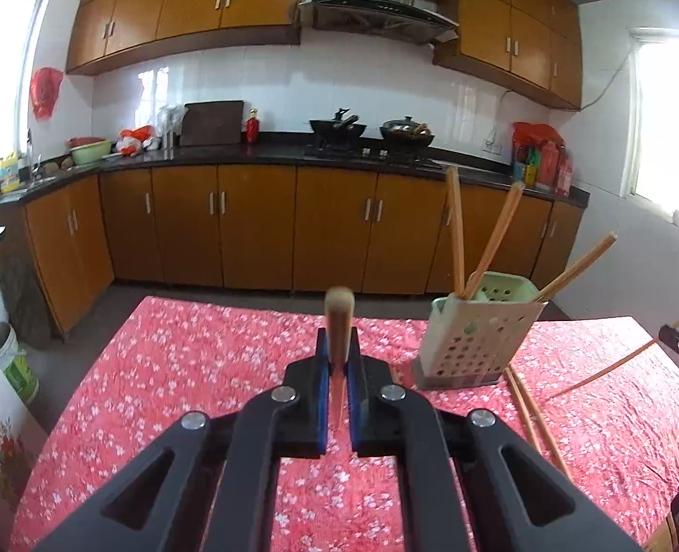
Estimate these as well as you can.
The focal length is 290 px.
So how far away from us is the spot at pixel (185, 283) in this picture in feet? 4.8
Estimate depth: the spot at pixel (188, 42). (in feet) 3.6
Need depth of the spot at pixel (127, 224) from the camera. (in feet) 4.2
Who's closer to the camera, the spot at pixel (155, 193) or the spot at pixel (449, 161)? spot at pixel (155, 193)
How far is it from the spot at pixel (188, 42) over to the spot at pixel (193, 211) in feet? 3.5
